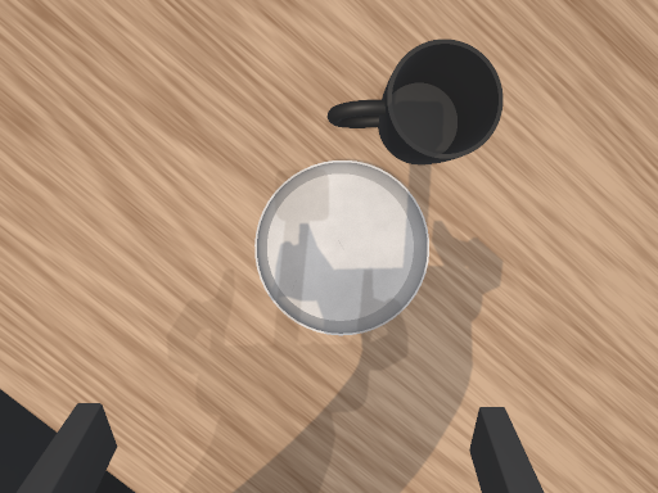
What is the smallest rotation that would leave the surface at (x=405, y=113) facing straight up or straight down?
approximately 0°
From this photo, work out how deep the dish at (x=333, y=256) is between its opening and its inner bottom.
approximately 1.5 cm
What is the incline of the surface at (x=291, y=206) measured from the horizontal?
approximately 1°
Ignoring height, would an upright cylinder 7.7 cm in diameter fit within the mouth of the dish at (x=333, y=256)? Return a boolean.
true
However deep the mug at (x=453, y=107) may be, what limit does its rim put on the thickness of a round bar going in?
approximately 6.9 cm
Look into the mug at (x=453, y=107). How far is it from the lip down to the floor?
approximately 5.9 cm
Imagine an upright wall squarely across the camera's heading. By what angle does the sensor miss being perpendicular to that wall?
approximately 5°
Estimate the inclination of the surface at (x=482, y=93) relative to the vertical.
approximately 3°
